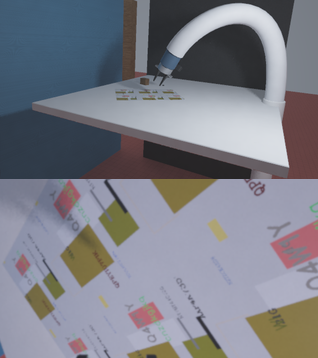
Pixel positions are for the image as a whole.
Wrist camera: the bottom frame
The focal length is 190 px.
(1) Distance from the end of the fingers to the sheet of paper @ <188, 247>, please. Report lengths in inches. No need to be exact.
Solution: 3 inches
